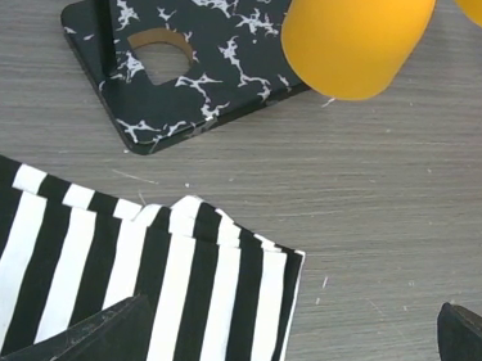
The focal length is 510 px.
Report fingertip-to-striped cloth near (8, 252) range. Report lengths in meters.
approx. 0.291 m

